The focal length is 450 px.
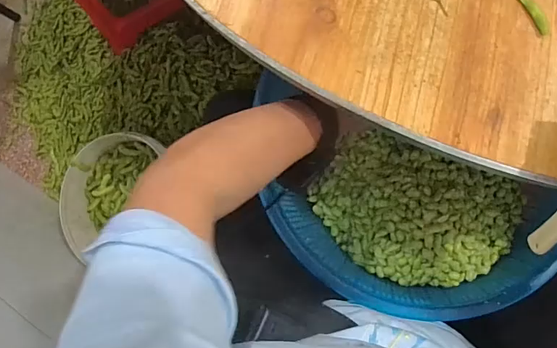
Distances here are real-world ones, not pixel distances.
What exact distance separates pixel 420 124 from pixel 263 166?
0.422 ft

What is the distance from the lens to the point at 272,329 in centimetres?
38.8

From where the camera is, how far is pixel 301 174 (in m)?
0.45

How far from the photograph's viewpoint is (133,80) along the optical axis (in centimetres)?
112.9

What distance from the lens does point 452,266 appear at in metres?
0.50

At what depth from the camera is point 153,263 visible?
0.23 metres

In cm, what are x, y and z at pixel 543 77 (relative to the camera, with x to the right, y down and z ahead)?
(21.8, -8.5, 31.9)

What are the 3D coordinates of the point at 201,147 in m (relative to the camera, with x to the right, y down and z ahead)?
(-0.057, -0.020, 0.326)

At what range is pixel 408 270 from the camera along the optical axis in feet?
1.66

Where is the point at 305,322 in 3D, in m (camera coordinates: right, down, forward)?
(0.023, 0.140, 0.404)

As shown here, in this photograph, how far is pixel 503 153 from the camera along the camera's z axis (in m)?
0.32

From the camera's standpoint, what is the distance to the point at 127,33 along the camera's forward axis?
1.14 metres

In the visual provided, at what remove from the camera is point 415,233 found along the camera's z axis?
504 millimetres
